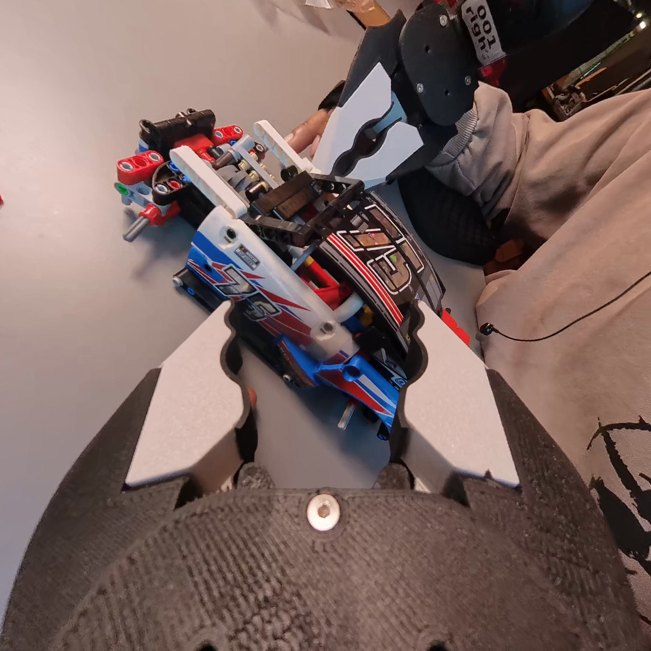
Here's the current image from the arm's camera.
Q: What's the camera depth reading for pixel column 213, row 53? Give it in cm.
A: The camera is 23 centimetres from pixel column 213, row 53.
Q: farther from camera: pixel column 180, row 395 or pixel column 110, row 192?
A: I'd go with pixel column 110, row 192.
Q: Please determine how far apart pixel column 290, row 352 and pixel column 213, row 53 are. Give it in cm.
A: The distance is about 27 centimetres.
Q: For the log: distance between pixel column 110, row 192 and pixel column 373, row 342? Give it in cm.
A: 16 centimetres or so.
Q: Find the distance between pixel column 433, row 135 and the camera. Give it in cm.
A: 21 centimetres.
Q: Please report the distance between the lens and pixel column 373, row 342. Give it in cm.
A: Approximately 13 centimetres.
Q: Tell me the distance from the viewpoint to pixel column 509, row 29. Give it in cm.
A: About 16 centimetres from the camera.
Q: Need depth of pixel column 290, row 352 from the camera. Give it in cm.
A: Looks like 15 centimetres.
